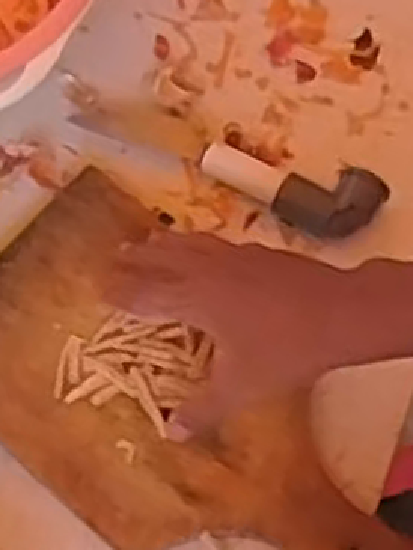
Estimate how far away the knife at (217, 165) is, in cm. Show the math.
Opposite edges: (70, 120), (379, 212)
True size across the view ≈ 20.1 cm
Apparent size = √((379 − 70)² + (212 − 120)²) = 322 px
Focal length ≈ 1100 px
Depth = focal length × true size ÷ apparent size = 1100 × 20.1 ÷ 322 = 68.7 cm
